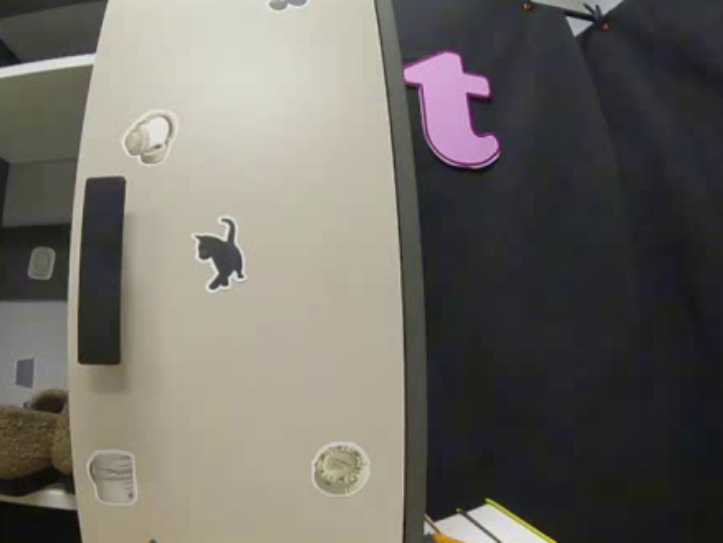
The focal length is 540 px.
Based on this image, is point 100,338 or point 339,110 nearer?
point 100,338

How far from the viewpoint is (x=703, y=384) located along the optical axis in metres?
0.732

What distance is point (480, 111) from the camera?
3.136 feet

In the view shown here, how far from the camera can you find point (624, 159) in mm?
945

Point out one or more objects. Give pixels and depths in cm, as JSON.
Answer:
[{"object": "cabinet", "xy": [2, 110], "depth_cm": 47.5}]

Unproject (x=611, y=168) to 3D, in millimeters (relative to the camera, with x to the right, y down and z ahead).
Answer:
(505, -235, 958)

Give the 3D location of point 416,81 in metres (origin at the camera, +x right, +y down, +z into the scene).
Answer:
(0.112, -0.406, 0.942)

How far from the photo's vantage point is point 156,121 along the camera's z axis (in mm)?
376

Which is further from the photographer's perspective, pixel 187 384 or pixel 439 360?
pixel 439 360

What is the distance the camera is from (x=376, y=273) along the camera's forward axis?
1.272 ft

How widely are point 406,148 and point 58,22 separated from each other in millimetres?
506

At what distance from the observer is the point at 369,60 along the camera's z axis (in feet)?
1.384

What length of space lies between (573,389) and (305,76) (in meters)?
0.735

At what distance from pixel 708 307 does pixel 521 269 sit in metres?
0.345

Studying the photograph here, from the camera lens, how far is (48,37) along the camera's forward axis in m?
0.563

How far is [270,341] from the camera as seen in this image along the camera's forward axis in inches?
14.29

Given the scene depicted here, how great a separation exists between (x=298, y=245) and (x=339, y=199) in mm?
51

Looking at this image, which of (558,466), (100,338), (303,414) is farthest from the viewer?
(558,466)
